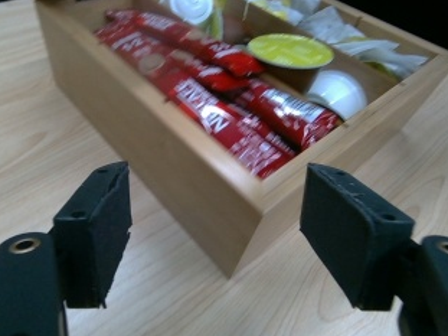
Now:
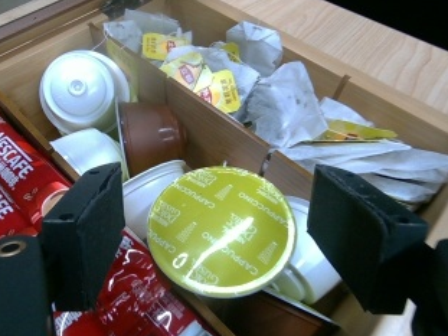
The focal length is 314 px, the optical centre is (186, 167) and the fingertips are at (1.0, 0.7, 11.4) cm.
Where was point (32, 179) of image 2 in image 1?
[174, 27]
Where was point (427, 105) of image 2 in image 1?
[410, 34]
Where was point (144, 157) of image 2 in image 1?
[232, 39]
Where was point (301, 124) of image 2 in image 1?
[331, 35]
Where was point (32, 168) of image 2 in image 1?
[173, 23]
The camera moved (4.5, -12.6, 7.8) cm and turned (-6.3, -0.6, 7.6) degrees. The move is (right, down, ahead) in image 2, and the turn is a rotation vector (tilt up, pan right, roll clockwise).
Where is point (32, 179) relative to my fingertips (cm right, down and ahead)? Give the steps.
Same point in image 1: (174, 27)
Lens distortion: small
Corrected for the turn = (174, 27) rotated by (6.3, 0.6, -7.6) degrees = (155, -14)
Parallax in y = -14 - 179 = -193 px
Pixels from centre = -14 - 167 = -181 px
Depth = (focal length · move down - pixels from centre · move ahead) / parallax = (314 · (-12.6) - (-181) · 7.8) / (-193) = (-3956.4 - (-1411.8)) / (-193) = -2544.6 / (-193) = 13.2 cm
Right of the camera = (x - centre x) · depth / focal length = (32 - 186) · 13.2 / 314 = -6.5 cm
Down from the camera = (y - centre y) · depth / focal length = (179 - 167) · 13.2 / 314 = 0.5 cm
From the fingertips = (right, down, depth) - fingertips = (-6.5, 0.5, 13.2) - (1.0, 0.7, 11.4) = (-7.5, -0.2, 1.8) cm
Is that point where the fingertips would close? no
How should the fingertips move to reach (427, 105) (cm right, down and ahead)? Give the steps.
Same point in image 1: (410, 34)
Lens distortion: small
Corrected for the turn = (410, 34) rotated by (6.3, 0.6, -7.6) degrees = (406, -42)
Parallax in y = -42 - 105 = -147 px
Pixels from centre = -42 - 167 = -209 px
Depth = (focal length · move down - pixels from centre · move ahead) / parallax = (314 · (-12.6) - (-209) · 7.8) / (-147) = (-3956.4 - (-1630.2)) / (-147) = -2326.2 / (-147) = 15.8 cm
Right of the camera ≈ 12.3 cm
Down from the camera ≈ -3.2 cm
From the fingertips = (right, down, depth) - fingertips = (12.3, -3.2, 15.8) - (1.0, 0.7, 11.4) = (11.3, -3.9, 4.4) cm
Is that point where the fingertips would close? no
